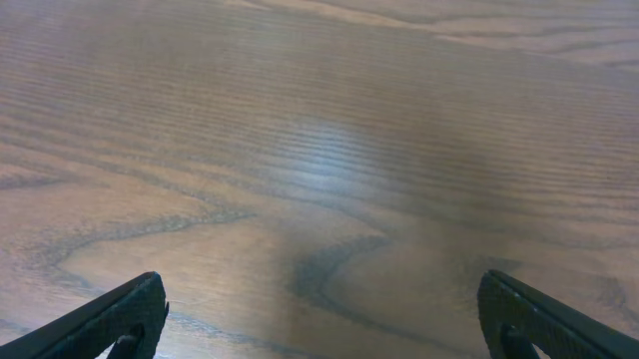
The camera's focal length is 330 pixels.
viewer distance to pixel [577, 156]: 8.8 inches
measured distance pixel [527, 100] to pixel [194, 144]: 9.6 inches
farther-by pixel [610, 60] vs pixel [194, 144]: 2.4 inches
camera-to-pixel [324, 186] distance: 7.9 inches
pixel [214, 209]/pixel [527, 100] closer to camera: pixel [214, 209]
